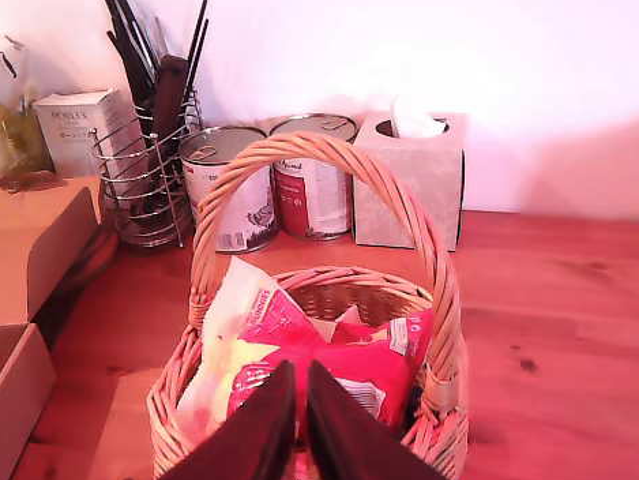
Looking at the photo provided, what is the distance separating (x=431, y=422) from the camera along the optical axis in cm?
33.5

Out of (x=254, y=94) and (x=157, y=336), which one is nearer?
(x=157, y=336)

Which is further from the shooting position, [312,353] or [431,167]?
[431,167]

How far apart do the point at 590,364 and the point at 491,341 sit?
0.262ft

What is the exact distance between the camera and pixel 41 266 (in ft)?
1.752

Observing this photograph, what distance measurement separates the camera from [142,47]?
68.5 centimetres

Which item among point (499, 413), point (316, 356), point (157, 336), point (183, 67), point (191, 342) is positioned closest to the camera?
point (316, 356)

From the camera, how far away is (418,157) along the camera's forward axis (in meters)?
0.629

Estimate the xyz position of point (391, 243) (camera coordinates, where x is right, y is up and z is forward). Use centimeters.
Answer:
(8.0, -0.4, 69.0)

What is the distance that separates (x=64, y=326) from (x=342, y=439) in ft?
1.905

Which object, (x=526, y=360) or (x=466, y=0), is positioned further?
(x=466, y=0)

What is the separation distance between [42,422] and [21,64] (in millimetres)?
463

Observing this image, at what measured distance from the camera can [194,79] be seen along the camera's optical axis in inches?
27.37

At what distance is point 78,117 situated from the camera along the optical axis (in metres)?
0.746

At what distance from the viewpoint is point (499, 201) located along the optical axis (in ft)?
2.435

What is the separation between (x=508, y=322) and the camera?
57.4 centimetres

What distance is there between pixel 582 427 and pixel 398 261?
25.8 centimetres

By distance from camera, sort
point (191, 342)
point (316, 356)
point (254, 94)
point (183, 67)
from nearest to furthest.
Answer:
point (316, 356)
point (191, 342)
point (183, 67)
point (254, 94)

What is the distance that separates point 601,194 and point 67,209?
0.572m

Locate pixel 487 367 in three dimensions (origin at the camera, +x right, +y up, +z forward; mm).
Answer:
(141, -108, 528)

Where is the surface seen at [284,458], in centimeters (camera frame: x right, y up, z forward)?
(-0.6, -3.8, 10.5)

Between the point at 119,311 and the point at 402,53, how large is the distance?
1.334ft

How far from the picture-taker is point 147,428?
0.493 meters
